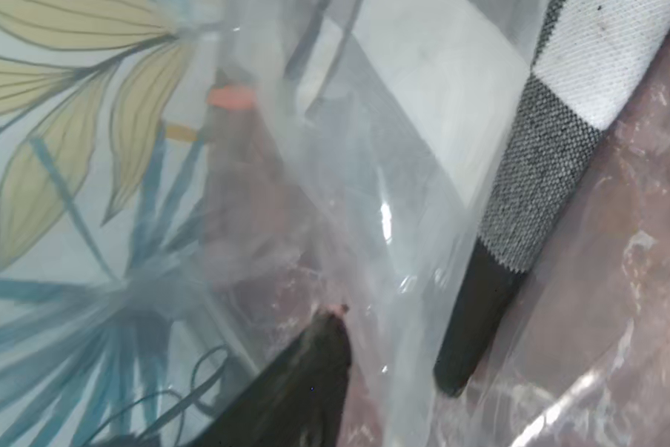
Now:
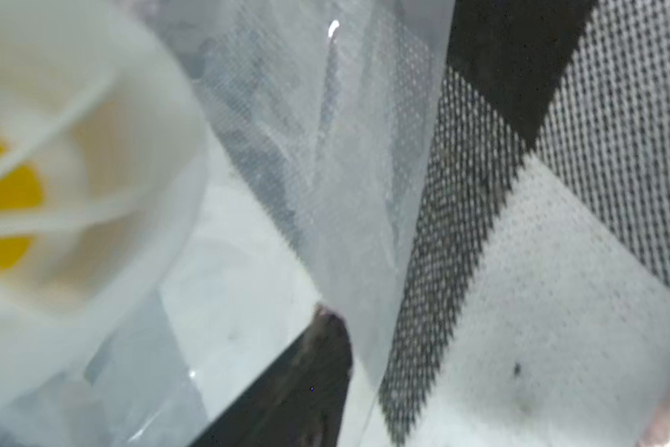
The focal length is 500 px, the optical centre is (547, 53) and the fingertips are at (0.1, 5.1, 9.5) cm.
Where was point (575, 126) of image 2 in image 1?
out of view
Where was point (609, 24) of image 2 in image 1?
out of view
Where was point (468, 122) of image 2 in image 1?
out of view
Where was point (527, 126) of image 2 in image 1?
out of view
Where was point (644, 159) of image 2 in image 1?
out of view
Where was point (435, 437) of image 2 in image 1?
[553, 54]
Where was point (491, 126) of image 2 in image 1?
out of view
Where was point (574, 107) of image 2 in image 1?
out of view
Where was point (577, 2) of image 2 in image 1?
out of view
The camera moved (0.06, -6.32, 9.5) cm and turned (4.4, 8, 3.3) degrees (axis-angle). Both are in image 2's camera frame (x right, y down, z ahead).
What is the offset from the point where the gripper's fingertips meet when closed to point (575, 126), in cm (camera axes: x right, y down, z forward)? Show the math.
Match in image 1: out of view, so can't triangulate
Depth by eye ≈ 11.5 cm
Right of the camera = (x - centre x) · depth / focal length = (575 - 547) · 11.5 / 500 = 0.6 cm
Down from the camera = (y - centre y) · depth / focal length = (126 - 53) · 11.5 / 500 = 1.7 cm
Offset = (right, down, depth) - fingertips = (0.6, 1.7, 11.5) - (0.1, 5.1, 9.5) = (0.5, -3.4, 2.0) cm
Would closing now pinch that exact spot? no
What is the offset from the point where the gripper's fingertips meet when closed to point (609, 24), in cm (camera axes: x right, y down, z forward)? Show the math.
Match in image 1: out of view, so can't triangulate
Depth by eye ≈ 11.2 cm
Right of the camera = (x - centre x) · depth / focal length = (609 - 547) · 11.2 / 500 = 1.4 cm
Down from the camera = (y - centre y) · depth / focal length = (24 - 53) · 11.2 / 500 = -0.6 cm
Offset = (right, down, depth) - fingertips = (1.4, -0.6, 11.2) - (0.1, 5.1, 9.5) = (1.3, -5.7, 1.7) cm
Would closing now pinch that exact spot? no
